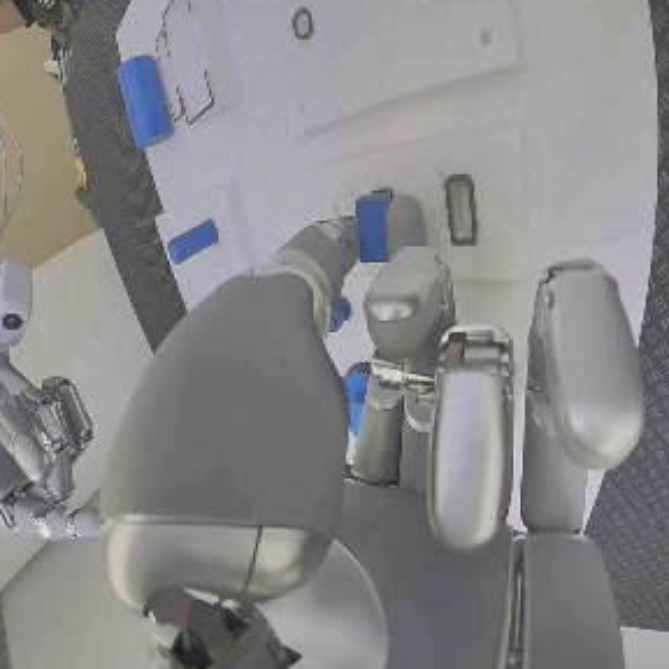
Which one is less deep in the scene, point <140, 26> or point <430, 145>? point <430, 145>
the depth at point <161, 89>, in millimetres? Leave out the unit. 200
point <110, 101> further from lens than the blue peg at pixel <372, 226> yep
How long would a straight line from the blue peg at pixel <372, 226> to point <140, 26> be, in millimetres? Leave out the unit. 262
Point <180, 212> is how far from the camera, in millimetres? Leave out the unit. 245
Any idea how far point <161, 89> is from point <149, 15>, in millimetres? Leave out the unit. 57
